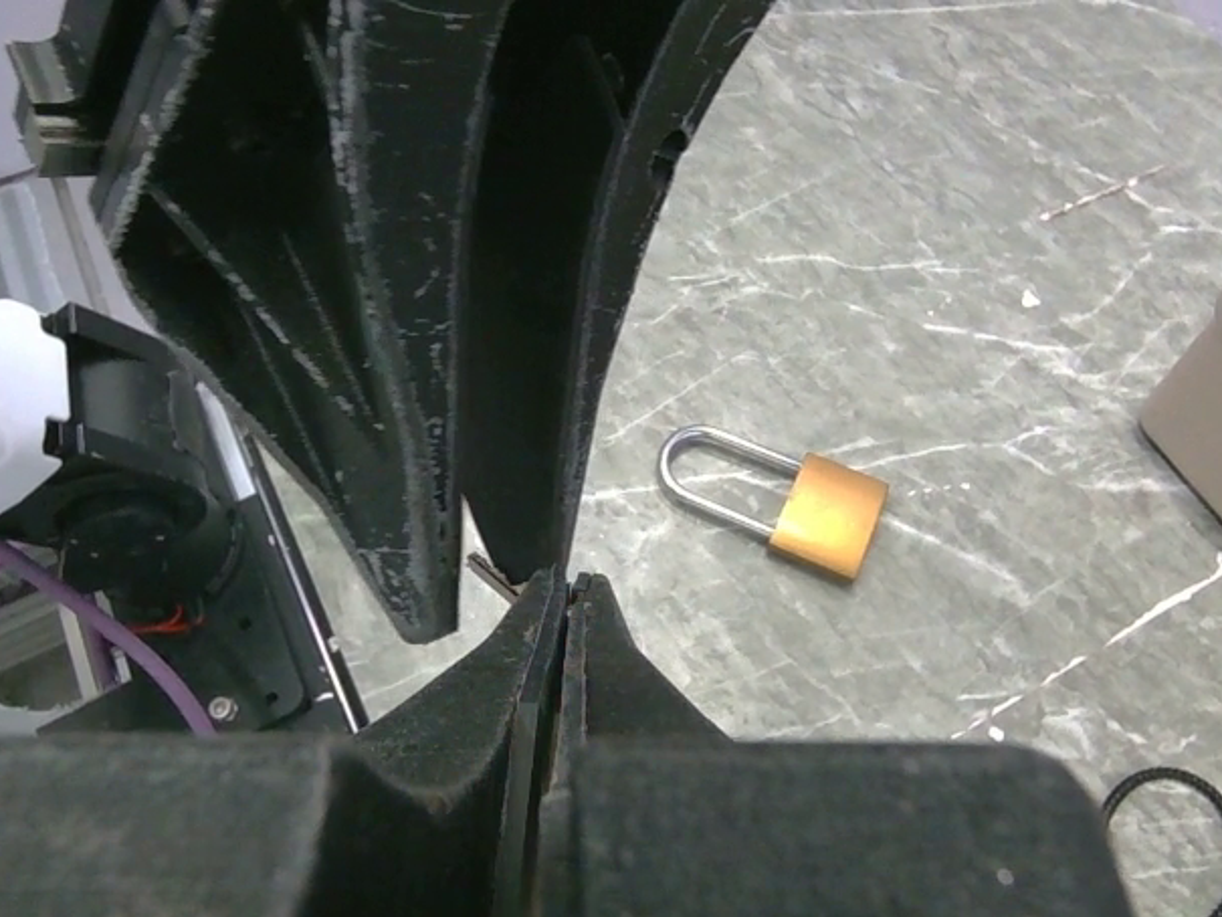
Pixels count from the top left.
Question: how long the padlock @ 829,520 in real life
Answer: Maybe 11.5 cm.

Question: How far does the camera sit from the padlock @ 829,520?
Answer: It's 43.3 cm away.

